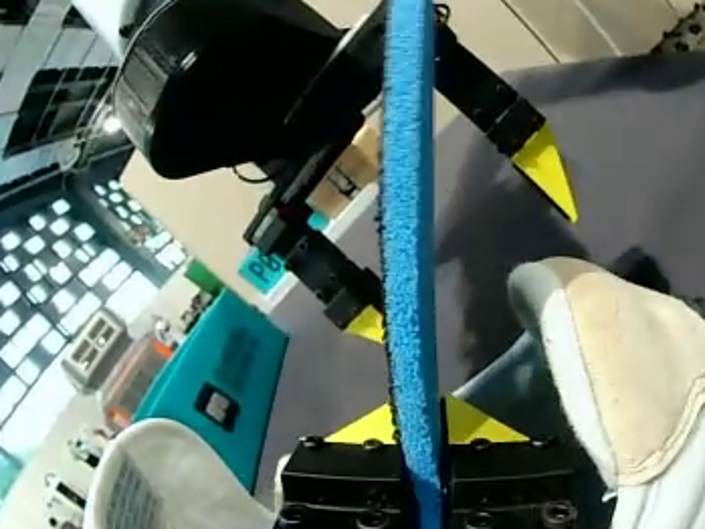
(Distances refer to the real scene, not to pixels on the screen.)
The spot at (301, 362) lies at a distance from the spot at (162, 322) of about 7.20 m.
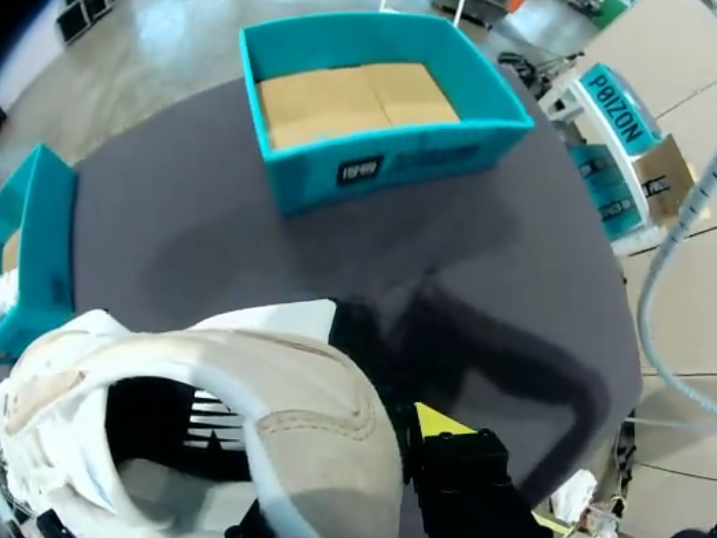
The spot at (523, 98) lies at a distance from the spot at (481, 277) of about 0.53 m.
